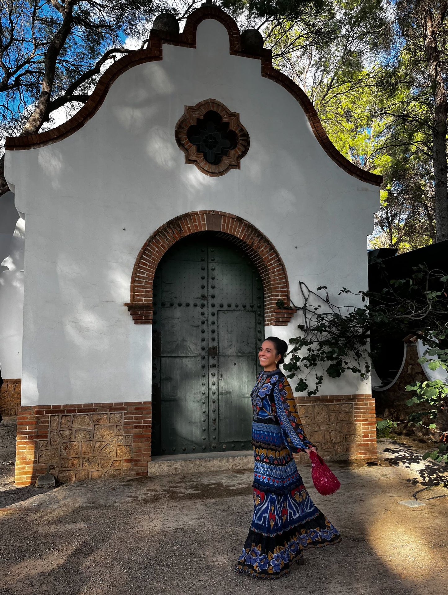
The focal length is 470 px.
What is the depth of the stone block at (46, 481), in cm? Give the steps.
Edge pixels: (35, 482), (55, 482)
True size ≈ 23.6 cm
Size in pixels = 55 − 35 = 20 px
Distance = focal length × true size / size in pixels = 470 × 23.6 / 20 = 554.6 cm
